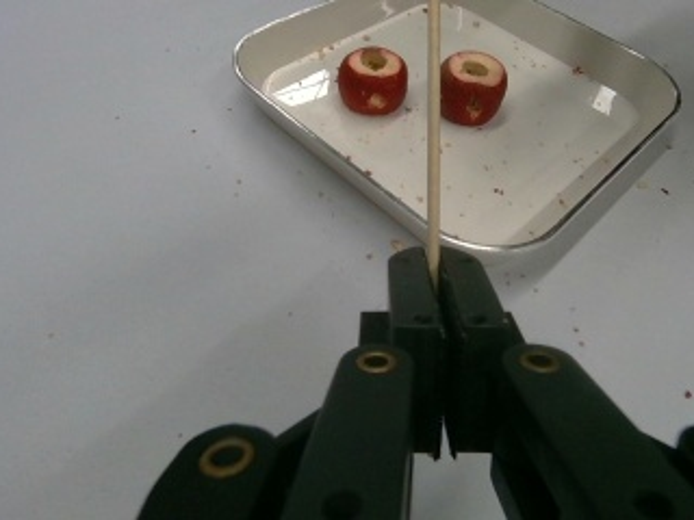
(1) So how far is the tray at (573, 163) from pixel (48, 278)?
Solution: 19.4 centimetres
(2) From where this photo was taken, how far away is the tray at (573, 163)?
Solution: 18.6 centimetres
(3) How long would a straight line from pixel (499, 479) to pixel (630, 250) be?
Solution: 12.9 centimetres
